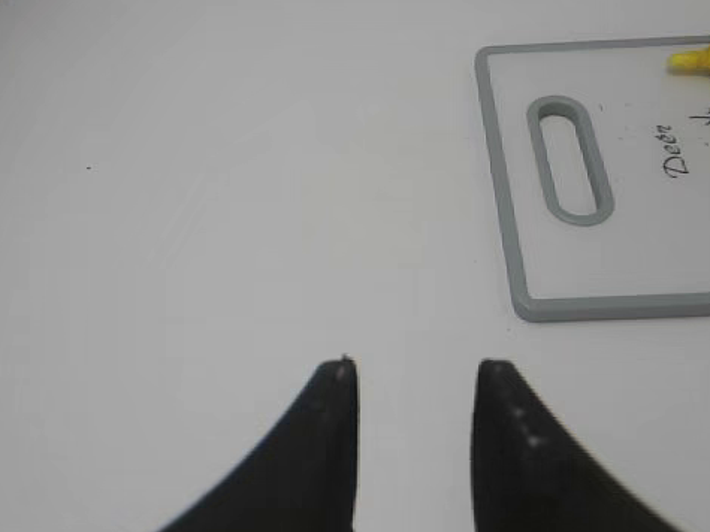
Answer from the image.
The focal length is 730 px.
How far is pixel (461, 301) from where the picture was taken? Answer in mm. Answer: 395 millimeters
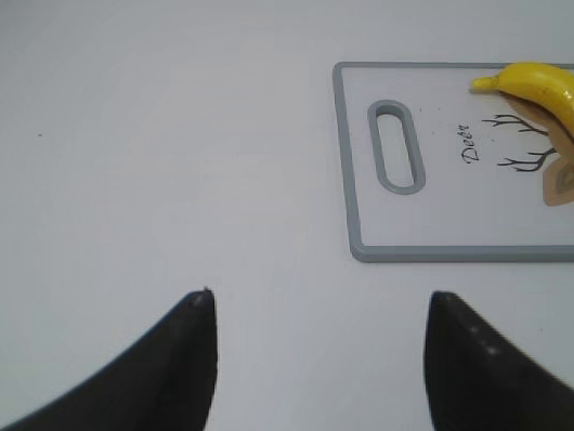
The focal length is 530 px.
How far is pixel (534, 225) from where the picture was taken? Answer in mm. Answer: 404 millimeters
